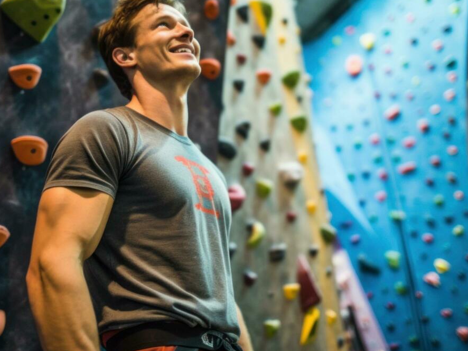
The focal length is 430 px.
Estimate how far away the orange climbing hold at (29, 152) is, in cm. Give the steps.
Edge pixels: (11, 146), (48, 146)
Physical size ≈ 11.2 cm
Size in the image = 48 − 11 = 37 px
Depth = focal length × physical size / size in the image = 430 × 11.2 / 37 = 130.2 cm
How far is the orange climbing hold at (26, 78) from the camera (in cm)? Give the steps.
Edge pixels: (7, 71), (41, 71)
Physical size ≈ 10.5 cm
Size in the image = 41 − 7 = 34 px
Depth = focal length × physical size / size in the image = 430 × 10.5 / 34 = 132.8 cm
